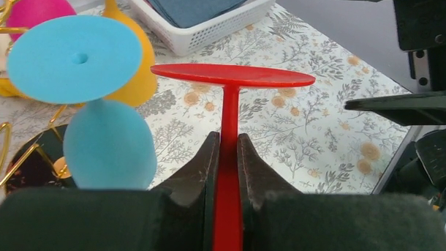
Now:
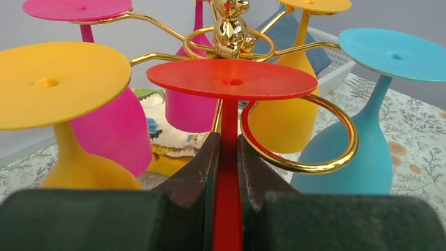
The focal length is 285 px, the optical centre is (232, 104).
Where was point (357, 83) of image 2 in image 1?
[281, 18]
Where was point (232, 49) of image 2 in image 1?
out of view
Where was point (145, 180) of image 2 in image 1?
[28, 106]
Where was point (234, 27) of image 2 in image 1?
out of view
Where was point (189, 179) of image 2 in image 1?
on the gripper
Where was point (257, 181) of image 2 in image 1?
on the gripper
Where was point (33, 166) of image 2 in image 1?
out of view
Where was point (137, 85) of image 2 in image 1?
hidden
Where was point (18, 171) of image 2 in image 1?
out of view
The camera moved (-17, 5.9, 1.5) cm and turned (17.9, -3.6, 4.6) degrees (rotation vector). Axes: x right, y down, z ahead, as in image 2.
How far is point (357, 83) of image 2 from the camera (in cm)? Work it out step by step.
In image 1: (281, 18)
Lens distortion: small
With the camera's turn undone = (281, 18) rotated by (-17.9, 3.6, -4.6) degrees = (294, 105)
Disparity in x = 294 - 357 = -63 px
Pixels from centre = 294 - 232 = 62 px
Depth = (focal length * move right - pixels from centre * move ahead) / disparity = (285 * (-17) - 62 * 1.5) / (-63) = (-4845 - 93) / (-63) = -4938 / (-63) = 78.4 cm
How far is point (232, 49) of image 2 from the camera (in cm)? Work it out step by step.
In image 1: out of view, so can't triangulate
Depth: about 19.9 cm
